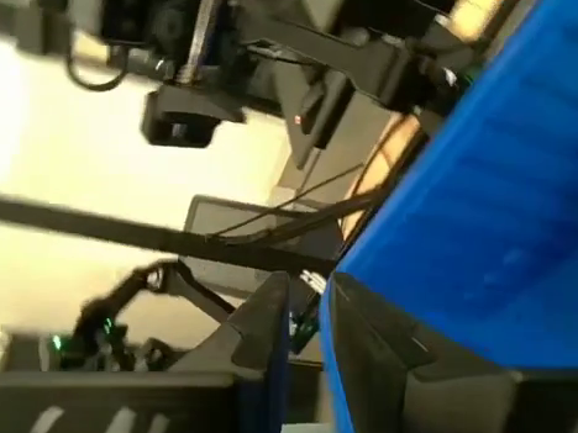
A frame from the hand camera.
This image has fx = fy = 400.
The image puts the spot at pixel (361, 321) at a depth of 0.078 meters.
Comparing the spot at pixel (345, 126) with the spot at pixel (130, 177), the object at greater depth is the spot at pixel (130, 177).
From where the picture was taken, the spot at pixel (384, 196) is about 0.627 meters away.
